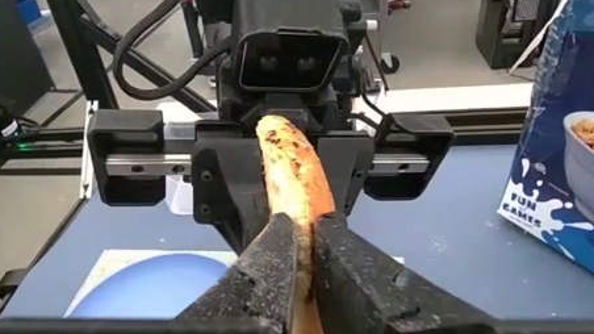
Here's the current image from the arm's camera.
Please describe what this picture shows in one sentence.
The picture shows a black gripper holding an elongated orange object with brown spots above a blue work surface, with other black robotic equipment behind it, a blue plate at the lower left and a blue printed box at the right.
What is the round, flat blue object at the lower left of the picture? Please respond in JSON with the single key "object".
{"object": "plate"}
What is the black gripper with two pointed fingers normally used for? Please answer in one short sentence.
It is normally used for grasping and holding objects.
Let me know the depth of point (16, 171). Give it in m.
2.30 m.
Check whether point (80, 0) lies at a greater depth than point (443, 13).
No.
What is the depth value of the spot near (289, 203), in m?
0.11 m.
